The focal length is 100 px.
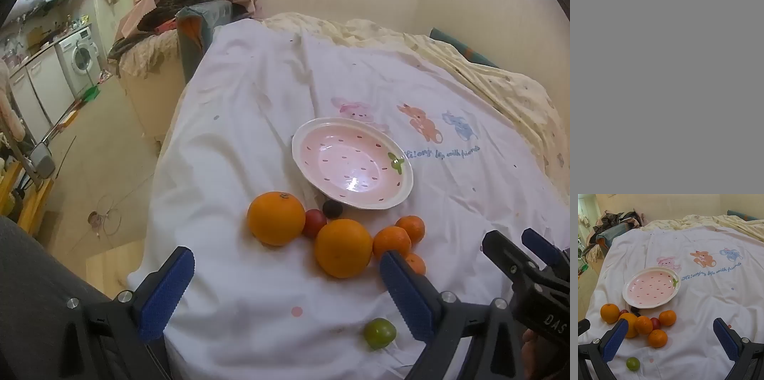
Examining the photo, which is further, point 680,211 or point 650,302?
point 680,211

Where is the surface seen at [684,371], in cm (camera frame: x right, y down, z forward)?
(2.6, 16.3, 14.9)

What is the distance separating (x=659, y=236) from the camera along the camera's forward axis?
66.1 cm

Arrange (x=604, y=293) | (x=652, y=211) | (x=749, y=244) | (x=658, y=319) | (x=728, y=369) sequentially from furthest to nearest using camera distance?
(x=652, y=211), (x=749, y=244), (x=604, y=293), (x=658, y=319), (x=728, y=369)

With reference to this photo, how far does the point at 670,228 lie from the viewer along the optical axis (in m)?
0.869

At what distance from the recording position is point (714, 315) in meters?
0.241

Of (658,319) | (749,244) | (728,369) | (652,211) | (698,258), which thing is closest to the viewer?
(728,369)

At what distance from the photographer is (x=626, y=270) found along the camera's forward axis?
438mm

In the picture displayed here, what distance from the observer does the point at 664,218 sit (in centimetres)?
139.1

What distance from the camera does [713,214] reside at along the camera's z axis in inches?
53.84

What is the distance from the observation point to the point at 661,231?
73.6 centimetres

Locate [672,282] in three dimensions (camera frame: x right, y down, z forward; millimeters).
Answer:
(5, -15, 357)

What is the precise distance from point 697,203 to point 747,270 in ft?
5.352

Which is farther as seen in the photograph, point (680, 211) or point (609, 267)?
point (680, 211)

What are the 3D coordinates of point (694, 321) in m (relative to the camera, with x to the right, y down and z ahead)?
(0.057, 0.084, 0.237)

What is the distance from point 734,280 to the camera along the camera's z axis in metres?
0.314

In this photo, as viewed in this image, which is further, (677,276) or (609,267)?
(609,267)

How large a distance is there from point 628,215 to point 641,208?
0.285m

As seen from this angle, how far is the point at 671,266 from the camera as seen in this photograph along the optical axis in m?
0.426

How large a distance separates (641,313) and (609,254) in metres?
0.440

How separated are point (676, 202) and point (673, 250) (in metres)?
1.369

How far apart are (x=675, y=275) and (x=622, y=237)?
1.792ft

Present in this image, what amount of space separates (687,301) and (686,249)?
33.2 centimetres
